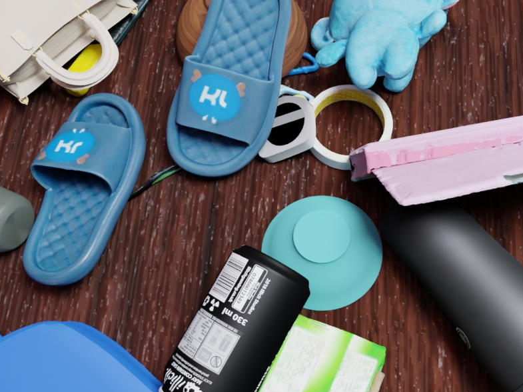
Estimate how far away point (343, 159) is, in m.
0.64
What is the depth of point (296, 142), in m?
0.63
